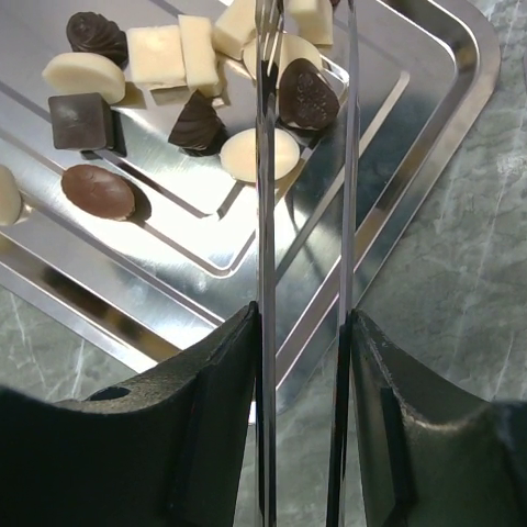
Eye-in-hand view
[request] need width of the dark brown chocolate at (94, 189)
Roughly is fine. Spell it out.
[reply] twenty-four millimetres
